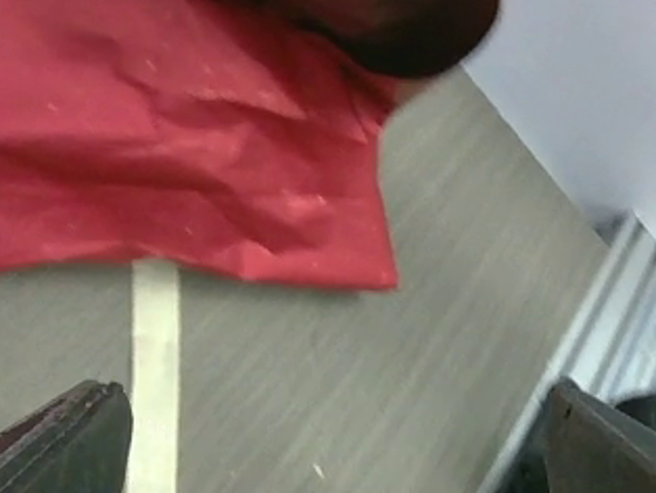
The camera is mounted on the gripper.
Operator: How long would a straight line from point 619,289 to point 652,26 be, in centimetres? Reply in plain English.
Robot: Somewhere around 21.2 cm.
Operator: How long would a straight line from point 132,360 to point 644,249 be, in centimetres? Reply in plain English.
Robot: Somewhere around 49.4 cm.
Operator: How long would a straight line from point 343,318 to point 606,166 be, in centimetres? Reply in plain English.
Robot: Somewhere around 33.9 cm.
Operator: Guess how far point 644,249 is from the lens. Use centimetres. Reply in plain English.
Robot: The depth is 72.8 cm.
Operator: Camera distance of point 652,26, in centimetres? Reply in plain English.
Robot: Its depth is about 63.6 cm.
